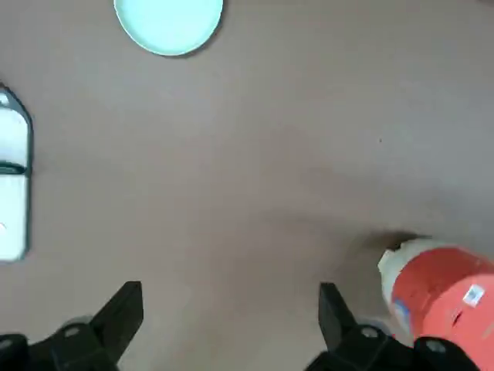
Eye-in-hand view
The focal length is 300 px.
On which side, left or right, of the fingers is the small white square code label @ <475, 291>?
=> Right
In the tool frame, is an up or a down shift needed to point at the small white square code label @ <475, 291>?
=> Down
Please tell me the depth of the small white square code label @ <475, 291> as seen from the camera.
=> 0.421 m
